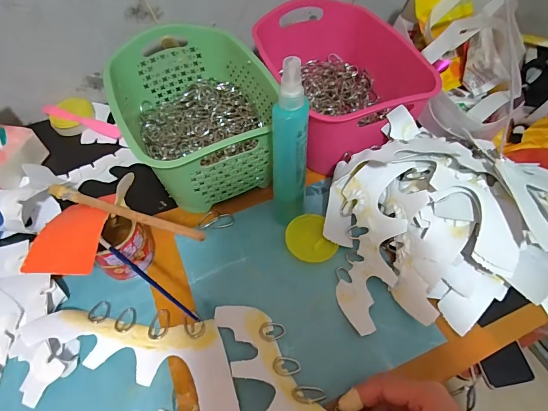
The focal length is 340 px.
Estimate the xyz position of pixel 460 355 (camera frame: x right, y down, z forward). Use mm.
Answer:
(190, 152, 341)

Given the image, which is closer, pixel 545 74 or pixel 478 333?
pixel 478 333

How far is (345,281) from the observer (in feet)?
1.285

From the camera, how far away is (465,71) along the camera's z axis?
555 mm

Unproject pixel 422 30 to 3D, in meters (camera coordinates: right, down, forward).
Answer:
(0.247, -0.291, 0.560)

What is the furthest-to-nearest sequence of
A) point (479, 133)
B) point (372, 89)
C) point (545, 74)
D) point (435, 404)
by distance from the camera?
point (545, 74)
point (372, 89)
point (479, 133)
point (435, 404)

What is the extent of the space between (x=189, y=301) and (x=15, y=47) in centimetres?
45.0

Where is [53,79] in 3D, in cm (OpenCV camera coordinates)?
(-35.5, -20.2, 54.0)

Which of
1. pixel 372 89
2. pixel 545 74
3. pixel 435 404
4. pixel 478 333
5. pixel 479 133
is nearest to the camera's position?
pixel 435 404

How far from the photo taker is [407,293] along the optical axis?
0.368 metres

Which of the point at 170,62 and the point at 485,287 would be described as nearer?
the point at 485,287

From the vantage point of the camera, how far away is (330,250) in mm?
410

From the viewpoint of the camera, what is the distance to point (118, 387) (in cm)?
33.8

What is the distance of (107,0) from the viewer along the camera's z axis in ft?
1.596

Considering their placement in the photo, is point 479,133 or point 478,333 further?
point 479,133

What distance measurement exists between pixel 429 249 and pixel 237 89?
1.163 feet

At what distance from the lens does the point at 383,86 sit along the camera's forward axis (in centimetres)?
52.2

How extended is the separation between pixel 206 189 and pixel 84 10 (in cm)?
33.4

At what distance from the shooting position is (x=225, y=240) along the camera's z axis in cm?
43.0

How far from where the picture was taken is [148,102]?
0.541 m

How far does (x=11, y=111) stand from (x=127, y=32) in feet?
0.750

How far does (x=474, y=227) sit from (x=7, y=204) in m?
0.537

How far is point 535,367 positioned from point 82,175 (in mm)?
1318
